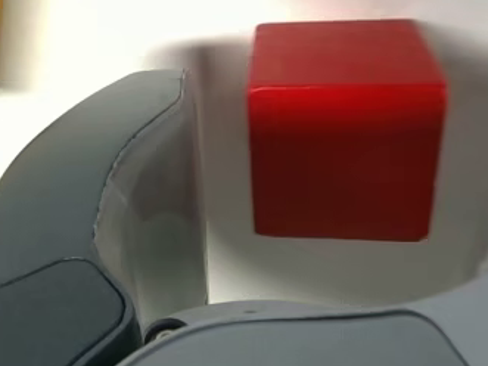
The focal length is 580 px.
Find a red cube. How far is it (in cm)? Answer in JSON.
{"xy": [347, 96], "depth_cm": 11.0}
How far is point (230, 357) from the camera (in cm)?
5.7
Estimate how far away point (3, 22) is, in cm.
16.6
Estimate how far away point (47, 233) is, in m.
0.079
